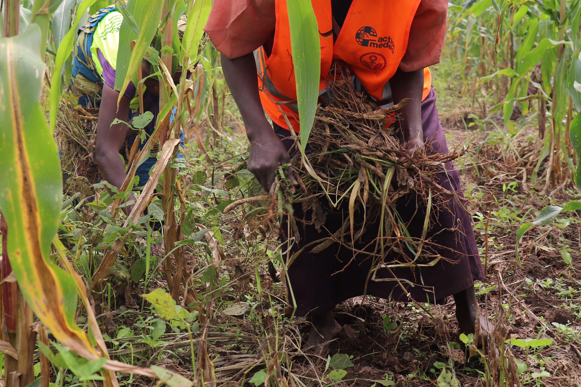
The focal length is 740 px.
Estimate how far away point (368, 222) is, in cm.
173.0
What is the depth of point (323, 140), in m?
1.66
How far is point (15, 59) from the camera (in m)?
1.02
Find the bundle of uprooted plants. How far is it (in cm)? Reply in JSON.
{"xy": [369, 178], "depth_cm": 162.8}
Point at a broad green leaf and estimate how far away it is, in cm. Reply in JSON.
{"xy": [28, 182], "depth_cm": 100.1}
